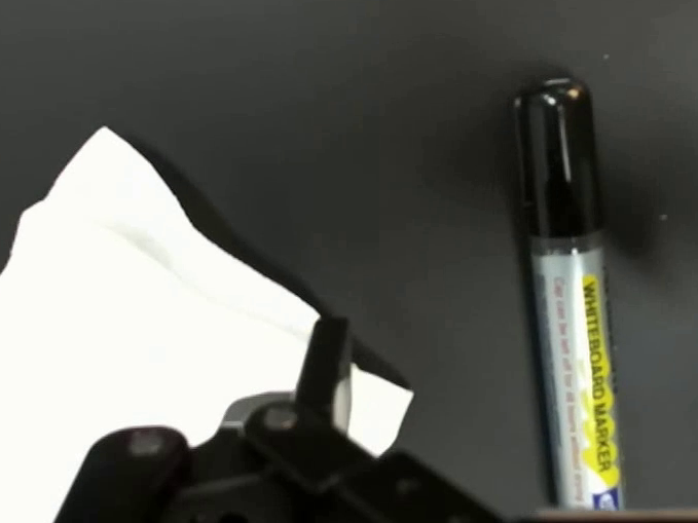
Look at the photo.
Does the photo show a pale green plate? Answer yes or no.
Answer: no
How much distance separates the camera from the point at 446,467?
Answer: 21.4 centimeters or so.
